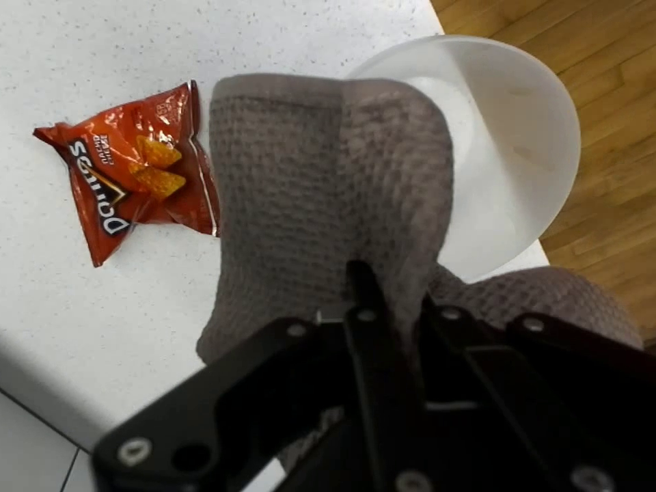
How far does the bowl at (545, 143) lie from the point of view of this shot? Tell me briefly.
=> I'd estimate 38.3 centimetres.
dist the bowl at (545, 143) to point (342, 134)? Tell me briefly.
=> roughly 28.0 centimetres
Where along the depth axis is point (219, 29), counting from the camera? Tell me briefly.
=> Roughly 38.4 centimetres.
